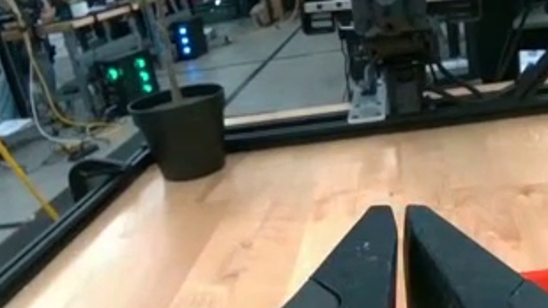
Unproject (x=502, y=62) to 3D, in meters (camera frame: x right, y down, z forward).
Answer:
(0.408, -0.162, 0.975)

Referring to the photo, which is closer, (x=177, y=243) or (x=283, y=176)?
(x=177, y=243)

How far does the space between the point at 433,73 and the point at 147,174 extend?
1.344 feet

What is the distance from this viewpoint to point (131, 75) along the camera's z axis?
5.061 meters

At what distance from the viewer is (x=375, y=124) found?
2.446ft

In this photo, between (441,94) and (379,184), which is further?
(441,94)

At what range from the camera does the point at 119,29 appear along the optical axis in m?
5.713

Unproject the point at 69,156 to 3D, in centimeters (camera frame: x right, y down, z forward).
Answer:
(-133.2, 1.4, 398.2)

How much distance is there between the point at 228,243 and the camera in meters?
0.548

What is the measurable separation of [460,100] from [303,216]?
1.006ft

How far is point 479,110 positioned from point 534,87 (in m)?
0.077

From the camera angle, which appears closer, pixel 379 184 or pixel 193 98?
pixel 379 184

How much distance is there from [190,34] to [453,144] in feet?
17.757

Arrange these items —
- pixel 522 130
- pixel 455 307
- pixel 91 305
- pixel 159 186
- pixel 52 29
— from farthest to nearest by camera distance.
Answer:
pixel 52 29, pixel 159 186, pixel 522 130, pixel 91 305, pixel 455 307

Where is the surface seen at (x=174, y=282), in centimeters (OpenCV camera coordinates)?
(-8.3, 10.8, 50.3)

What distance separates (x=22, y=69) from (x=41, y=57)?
0.170 m

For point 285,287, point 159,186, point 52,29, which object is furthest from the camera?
point 52,29

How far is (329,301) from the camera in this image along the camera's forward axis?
6.8 cm

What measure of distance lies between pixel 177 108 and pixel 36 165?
11.534 feet

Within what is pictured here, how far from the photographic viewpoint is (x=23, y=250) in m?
0.589

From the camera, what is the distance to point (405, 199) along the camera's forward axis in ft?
1.813

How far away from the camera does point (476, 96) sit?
0.743 metres

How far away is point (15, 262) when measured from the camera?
565mm
